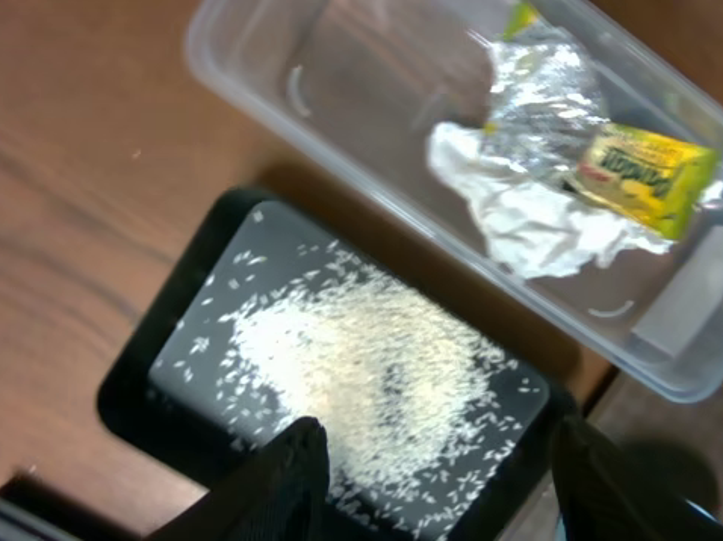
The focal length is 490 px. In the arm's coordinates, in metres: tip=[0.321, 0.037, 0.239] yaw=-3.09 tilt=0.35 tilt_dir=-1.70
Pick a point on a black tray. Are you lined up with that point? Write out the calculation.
Black tray: pixel (156, 419)
Spot straight below the gripper: (409, 278)
Error right in the image ~ -0.174 m
Error up in the image ~ -0.099 m
Image right, in the arm's axes = (cos(yaw), sin(yaw)) = (cos(-3.09), sin(-3.09)) = (-0.999, -0.052)
Image up, in the arm's axes = (-sin(yaw), cos(yaw)) = (0.052, -0.999)
Move = error right * image right + error up * image up = -0.174 * (-0.999, -0.052) + (-0.099) * (0.052, -0.999) = (0.169, 0.108) m
Target = tip + move = (0.321, 0.037) + (0.169, 0.108) = (0.490, 0.145) m
Distance to move = sqrt(0.169**2 + 0.108**2) = 0.201 m
Lined up (within 0.02 m)? 0.201 >= 0.02, so no
